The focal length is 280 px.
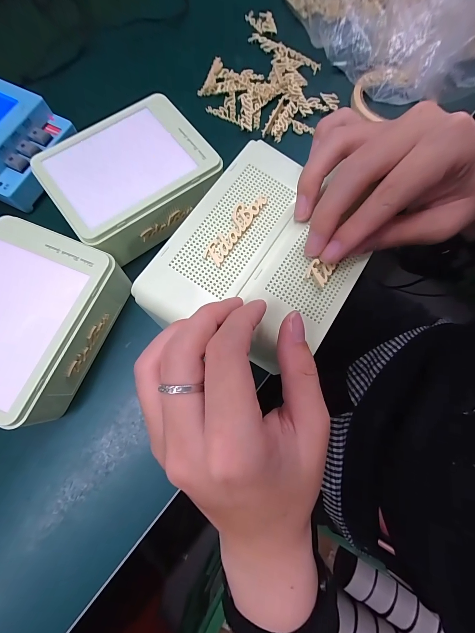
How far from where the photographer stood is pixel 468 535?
15.2 centimetres

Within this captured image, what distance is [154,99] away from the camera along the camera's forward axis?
10.11 inches

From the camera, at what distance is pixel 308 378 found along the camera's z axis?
0.128 m

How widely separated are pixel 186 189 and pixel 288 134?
0.166 meters

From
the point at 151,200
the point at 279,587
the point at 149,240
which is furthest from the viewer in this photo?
the point at 149,240

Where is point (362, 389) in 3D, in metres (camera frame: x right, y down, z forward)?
(0.151, 0.088, 0.335)

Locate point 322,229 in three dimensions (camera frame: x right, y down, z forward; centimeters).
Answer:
(4.6, -4.8, 15.1)

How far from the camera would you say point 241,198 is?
0.174 m

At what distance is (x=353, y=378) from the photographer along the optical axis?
34.3 centimetres

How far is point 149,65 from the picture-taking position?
33.4 cm

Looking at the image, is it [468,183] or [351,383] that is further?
[351,383]

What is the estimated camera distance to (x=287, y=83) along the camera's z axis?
32.8cm

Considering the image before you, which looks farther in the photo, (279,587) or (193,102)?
(193,102)

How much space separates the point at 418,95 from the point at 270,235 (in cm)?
28.9

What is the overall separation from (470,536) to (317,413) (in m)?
0.121

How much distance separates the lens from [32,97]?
10.35 inches

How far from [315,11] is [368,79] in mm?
147

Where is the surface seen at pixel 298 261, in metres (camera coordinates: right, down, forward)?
(0.036, -0.032, 0.163)

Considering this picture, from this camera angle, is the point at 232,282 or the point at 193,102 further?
the point at 193,102

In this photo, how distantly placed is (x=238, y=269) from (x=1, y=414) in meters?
0.185

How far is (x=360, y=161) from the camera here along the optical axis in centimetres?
13.6

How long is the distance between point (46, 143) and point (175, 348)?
0.291m

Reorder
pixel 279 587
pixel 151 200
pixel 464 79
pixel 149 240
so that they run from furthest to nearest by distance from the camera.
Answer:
pixel 464 79 → pixel 149 240 → pixel 151 200 → pixel 279 587
